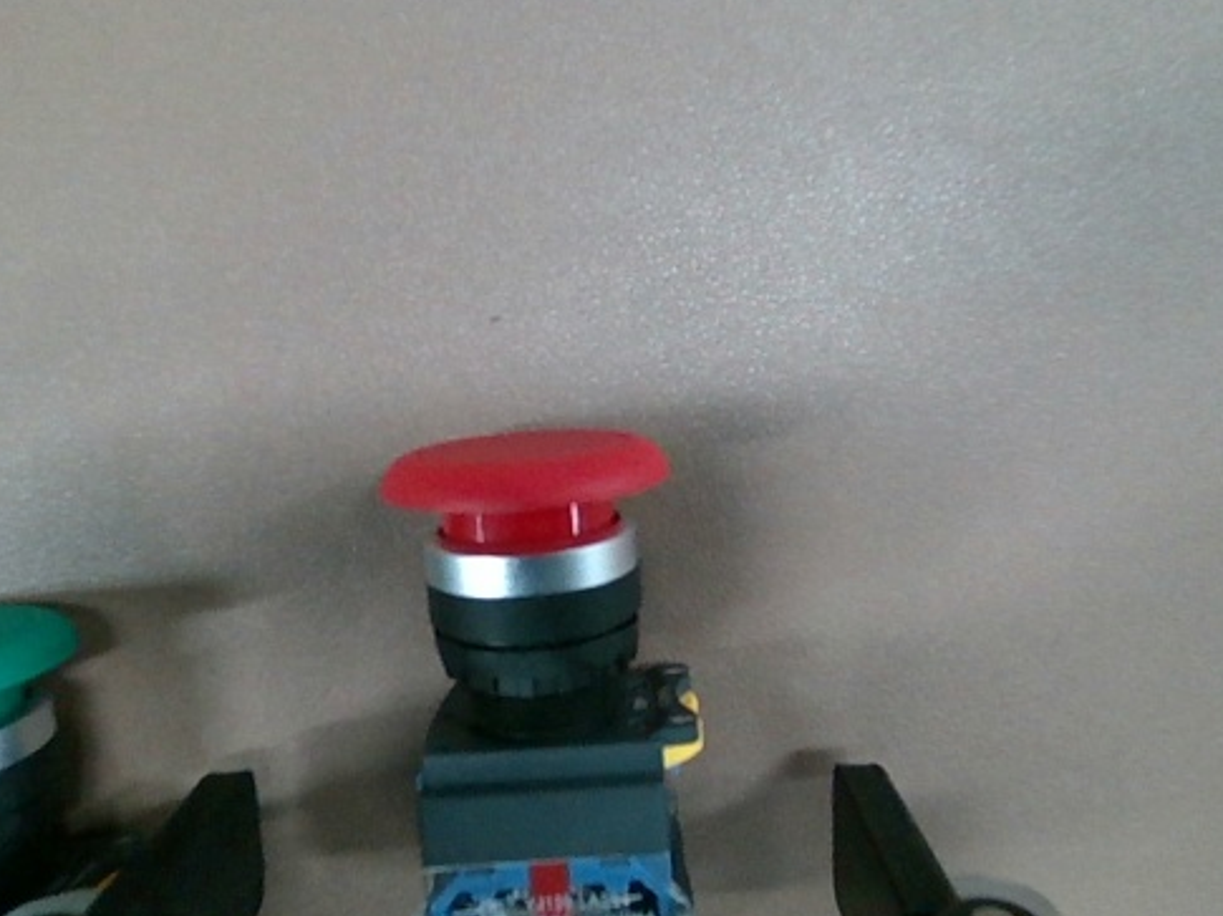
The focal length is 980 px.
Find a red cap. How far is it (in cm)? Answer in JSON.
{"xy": [523, 490], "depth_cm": 13.0}
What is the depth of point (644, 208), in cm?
15.0
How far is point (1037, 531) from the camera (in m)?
0.153
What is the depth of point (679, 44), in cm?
14.8
